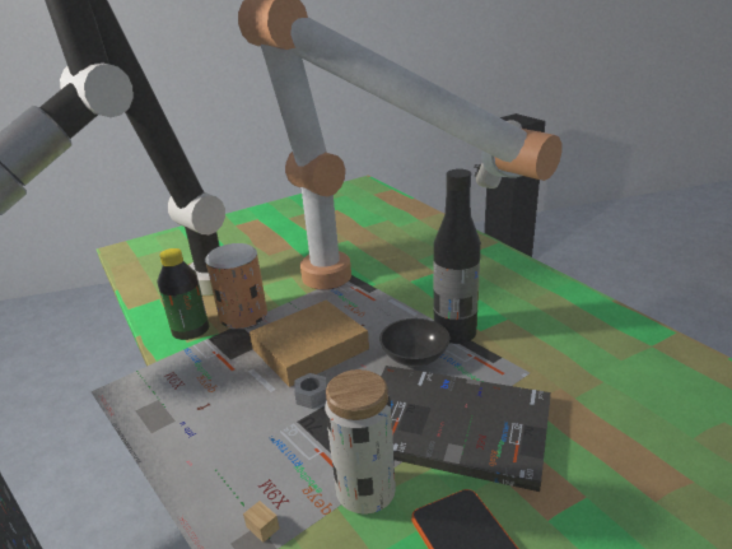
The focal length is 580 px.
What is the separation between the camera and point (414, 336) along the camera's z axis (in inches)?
31.46

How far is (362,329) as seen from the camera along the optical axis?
2.567 feet

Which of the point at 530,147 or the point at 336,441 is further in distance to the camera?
the point at 530,147

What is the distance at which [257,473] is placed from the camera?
613 mm

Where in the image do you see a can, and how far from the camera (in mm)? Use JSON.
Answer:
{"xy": [237, 285], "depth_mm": 818}

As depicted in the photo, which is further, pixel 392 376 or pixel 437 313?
pixel 437 313

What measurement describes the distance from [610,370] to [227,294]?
0.518 m

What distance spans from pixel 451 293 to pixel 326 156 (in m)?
0.272

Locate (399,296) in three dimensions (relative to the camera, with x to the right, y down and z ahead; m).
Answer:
(0.052, 0.034, 0.913)

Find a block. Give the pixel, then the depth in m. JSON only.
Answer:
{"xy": [261, 521], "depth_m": 0.536}

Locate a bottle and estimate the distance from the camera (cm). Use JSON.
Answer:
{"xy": [181, 297], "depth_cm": 80.8}

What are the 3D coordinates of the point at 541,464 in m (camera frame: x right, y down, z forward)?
(0.177, 0.192, 0.586)

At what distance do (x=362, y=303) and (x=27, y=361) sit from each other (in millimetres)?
2125

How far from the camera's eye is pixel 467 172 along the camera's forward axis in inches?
27.89

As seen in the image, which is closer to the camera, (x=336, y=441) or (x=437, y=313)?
(x=336, y=441)

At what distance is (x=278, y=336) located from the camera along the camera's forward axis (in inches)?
30.64

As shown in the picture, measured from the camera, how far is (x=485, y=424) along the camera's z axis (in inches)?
25.14

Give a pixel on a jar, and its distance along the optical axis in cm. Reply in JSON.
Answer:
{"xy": [360, 440], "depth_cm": 50.6}

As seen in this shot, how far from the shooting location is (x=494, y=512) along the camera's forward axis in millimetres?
555

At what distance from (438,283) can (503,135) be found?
0.742 ft

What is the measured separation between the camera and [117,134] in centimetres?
268.4
